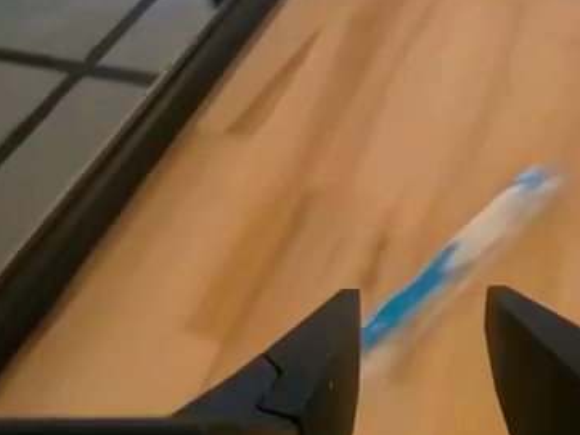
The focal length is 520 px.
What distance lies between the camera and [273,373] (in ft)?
0.227

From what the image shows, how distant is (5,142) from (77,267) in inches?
69.44

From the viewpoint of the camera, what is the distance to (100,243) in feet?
0.964

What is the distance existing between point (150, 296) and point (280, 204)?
0.077 metres

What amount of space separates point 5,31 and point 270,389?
8.545 feet

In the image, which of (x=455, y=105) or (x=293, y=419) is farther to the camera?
(x=455, y=105)

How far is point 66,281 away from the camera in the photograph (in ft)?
0.924

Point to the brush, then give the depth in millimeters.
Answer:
(458, 257), 223 millimeters

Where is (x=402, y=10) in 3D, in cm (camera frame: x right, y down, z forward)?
(7.7, -14.3, 34.8)

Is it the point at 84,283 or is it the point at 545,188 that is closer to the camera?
the point at 545,188

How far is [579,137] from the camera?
0.816 feet

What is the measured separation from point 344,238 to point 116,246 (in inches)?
4.76

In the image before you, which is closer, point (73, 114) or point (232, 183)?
point (232, 183)

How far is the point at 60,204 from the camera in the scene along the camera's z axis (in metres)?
0.291

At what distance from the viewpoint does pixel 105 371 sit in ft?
0.811

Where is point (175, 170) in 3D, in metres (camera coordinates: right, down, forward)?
(-0.063, -0.027, 0.312)

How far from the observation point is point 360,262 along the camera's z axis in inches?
9.55

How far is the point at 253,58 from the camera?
0.357 meters
